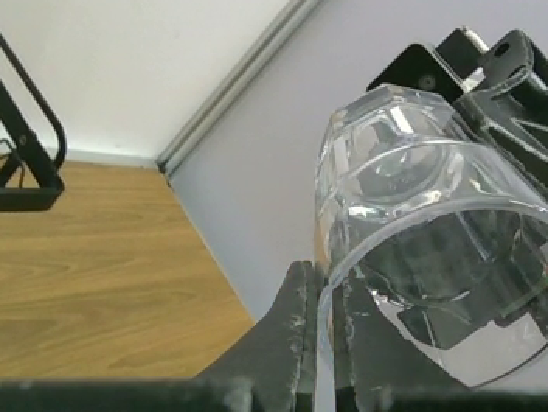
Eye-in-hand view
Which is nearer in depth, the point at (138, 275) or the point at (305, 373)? The point at (305, 373)
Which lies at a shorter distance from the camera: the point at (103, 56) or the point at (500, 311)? The point at (500, 311)
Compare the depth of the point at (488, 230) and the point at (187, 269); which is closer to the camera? The point at (488, 230)
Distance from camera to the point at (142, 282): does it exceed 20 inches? Yes
